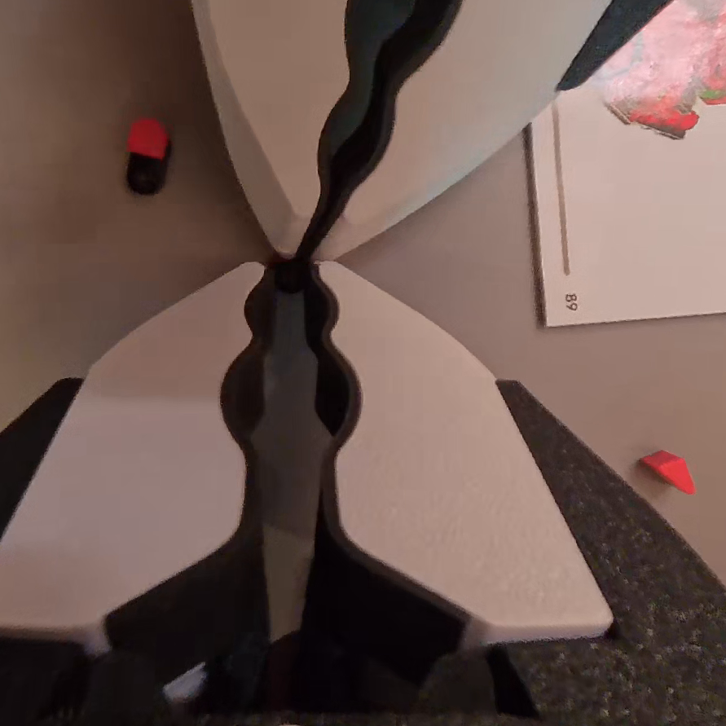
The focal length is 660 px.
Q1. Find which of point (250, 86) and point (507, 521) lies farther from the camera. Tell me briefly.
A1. Of point (250, 86) and point (507, 521), the one sitting further away is point (250, 86).

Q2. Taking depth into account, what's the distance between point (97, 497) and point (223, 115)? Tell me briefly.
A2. Straight-line distance, point (97, 497) to point (223, 115): 67 millimetres.

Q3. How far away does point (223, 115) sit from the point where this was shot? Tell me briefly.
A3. Point (223, 115) lies at roughly 107 millimetres from the camera.

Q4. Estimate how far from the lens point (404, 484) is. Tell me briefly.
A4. Seen from the camera, point (404, 484) lies at a depth of 81 millimetres.

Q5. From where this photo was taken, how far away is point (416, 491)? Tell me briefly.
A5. Point (416, 491) has a depth from the camera of 81 millimetres.

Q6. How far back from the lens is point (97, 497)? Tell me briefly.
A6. Point (97, 497) is at a depth of 76 millimetres.

